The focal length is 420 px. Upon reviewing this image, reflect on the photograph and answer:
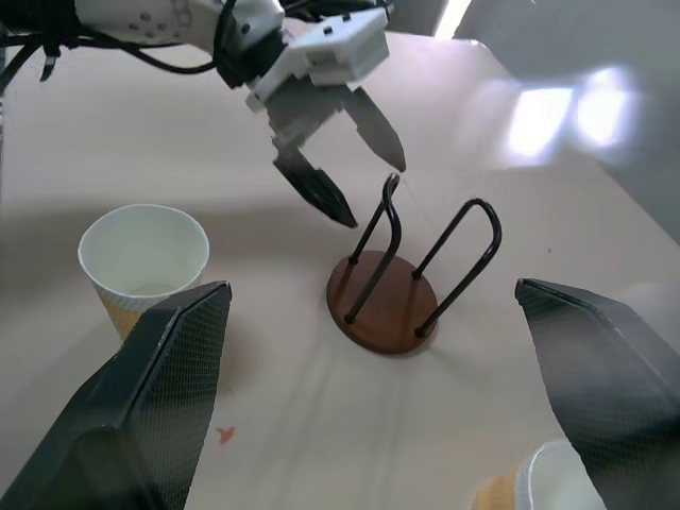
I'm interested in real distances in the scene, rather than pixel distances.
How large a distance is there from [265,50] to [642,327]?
273 mm

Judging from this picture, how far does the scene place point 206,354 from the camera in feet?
0.28

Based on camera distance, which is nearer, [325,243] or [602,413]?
[602,413]

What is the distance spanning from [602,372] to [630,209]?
71.4 centimetres

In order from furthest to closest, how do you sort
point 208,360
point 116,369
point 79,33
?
point 79,33 → point 208,360 → point 116,369

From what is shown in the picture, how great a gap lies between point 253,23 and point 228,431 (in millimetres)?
271

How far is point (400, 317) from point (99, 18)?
316 millimetres

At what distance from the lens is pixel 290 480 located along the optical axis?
0.27 metres

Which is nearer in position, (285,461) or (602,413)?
(602,413)

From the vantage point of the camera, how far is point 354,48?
0.775 feet

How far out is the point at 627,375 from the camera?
6.7cm

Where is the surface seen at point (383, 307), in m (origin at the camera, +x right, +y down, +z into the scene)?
(0.043, 0.047, 0.373)

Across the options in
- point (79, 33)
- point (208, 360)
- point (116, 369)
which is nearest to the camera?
point (116, 369)

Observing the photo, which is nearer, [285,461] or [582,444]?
[582,444]

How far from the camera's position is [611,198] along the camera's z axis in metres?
0.65

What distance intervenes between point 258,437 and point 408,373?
13.3 centimetres

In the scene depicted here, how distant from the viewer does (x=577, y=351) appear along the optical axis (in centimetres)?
7.9

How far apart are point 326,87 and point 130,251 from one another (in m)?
0.17

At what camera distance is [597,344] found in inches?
2.90

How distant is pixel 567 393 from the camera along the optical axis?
82 millimetres

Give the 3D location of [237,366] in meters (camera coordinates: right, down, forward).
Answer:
(-0.072, 0.082, 0.310)

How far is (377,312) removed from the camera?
14.51 inches

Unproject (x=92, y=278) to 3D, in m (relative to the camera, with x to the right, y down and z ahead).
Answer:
(-0.133, 0.013, 0.230)
